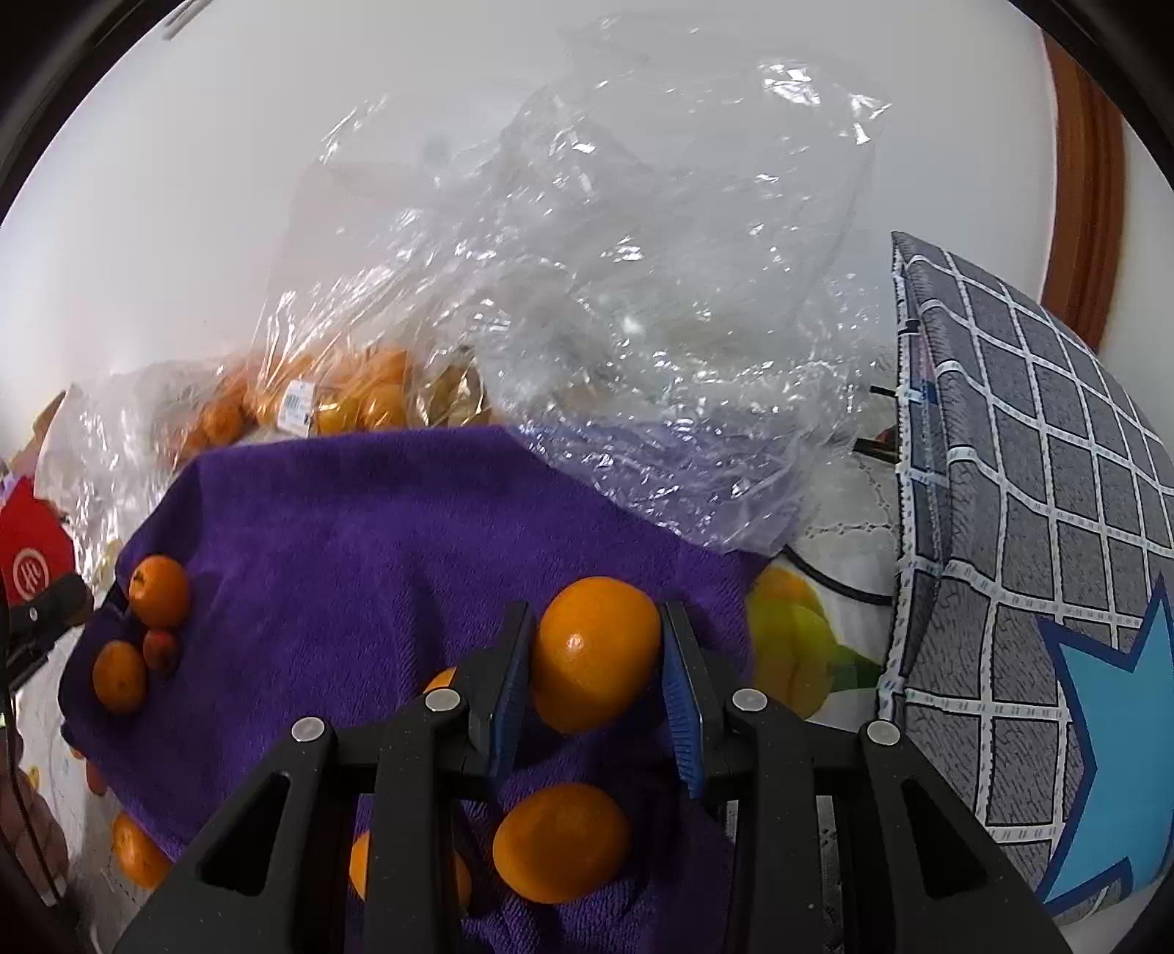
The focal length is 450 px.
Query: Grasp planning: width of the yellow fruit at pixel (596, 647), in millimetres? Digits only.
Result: 29
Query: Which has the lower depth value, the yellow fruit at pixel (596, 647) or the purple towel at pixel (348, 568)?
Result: yellow fruit
